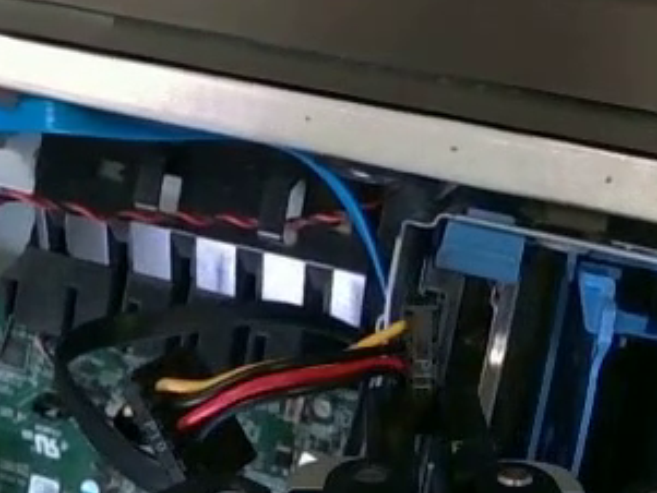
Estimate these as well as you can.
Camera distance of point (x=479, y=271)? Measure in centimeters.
Approximately 16.9 cm.
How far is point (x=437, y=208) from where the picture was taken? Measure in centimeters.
Close to 18.0 cm.
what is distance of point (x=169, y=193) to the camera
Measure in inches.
It's 9.5 in away.
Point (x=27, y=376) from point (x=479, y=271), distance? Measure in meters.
That's roughly 0.253 m.
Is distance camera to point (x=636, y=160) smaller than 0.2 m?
yes
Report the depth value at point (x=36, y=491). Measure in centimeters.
I'd say 36.9 cm.
